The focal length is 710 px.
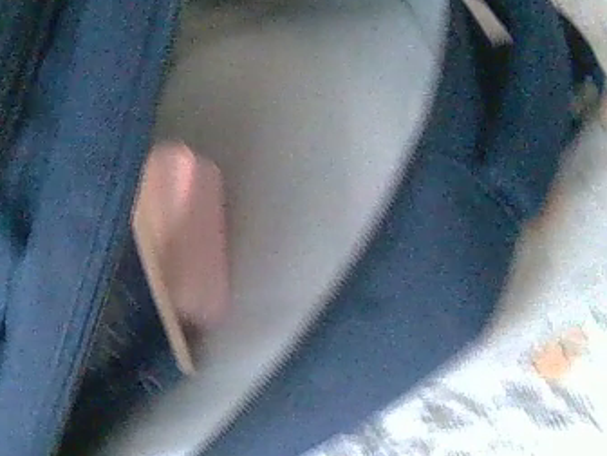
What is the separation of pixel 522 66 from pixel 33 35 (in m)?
0.165

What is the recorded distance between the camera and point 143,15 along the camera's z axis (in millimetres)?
202

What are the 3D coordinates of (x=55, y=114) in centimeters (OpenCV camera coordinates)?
(-7.3, -3.4, 20.5)

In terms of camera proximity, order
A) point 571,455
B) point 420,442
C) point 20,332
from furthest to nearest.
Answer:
point 420,442 → point 571,455 → point 20,332

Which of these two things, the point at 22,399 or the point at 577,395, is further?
the point at 577,395

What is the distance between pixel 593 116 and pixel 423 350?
131 mm

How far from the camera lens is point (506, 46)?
0.910ft

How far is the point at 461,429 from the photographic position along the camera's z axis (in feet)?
0.885

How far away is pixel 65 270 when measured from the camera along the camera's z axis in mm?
195

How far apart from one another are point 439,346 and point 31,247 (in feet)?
0.448

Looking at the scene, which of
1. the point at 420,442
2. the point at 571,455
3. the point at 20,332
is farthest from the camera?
the point at 420,442

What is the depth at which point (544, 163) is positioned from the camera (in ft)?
0.821

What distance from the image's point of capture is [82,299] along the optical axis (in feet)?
0.639

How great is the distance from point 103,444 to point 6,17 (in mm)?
163

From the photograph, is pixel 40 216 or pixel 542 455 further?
pixel 542 455

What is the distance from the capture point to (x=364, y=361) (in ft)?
0.806

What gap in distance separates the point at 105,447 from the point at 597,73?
0.798 ft

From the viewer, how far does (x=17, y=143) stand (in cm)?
20.6

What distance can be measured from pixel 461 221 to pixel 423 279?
0.023m

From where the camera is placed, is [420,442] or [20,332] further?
[420,442]

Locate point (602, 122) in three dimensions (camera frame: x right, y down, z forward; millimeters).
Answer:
(118, -41, 302)

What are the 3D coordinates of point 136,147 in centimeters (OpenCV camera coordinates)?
(-4.7, -2.3, 19.7)

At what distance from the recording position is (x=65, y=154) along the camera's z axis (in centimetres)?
19.9
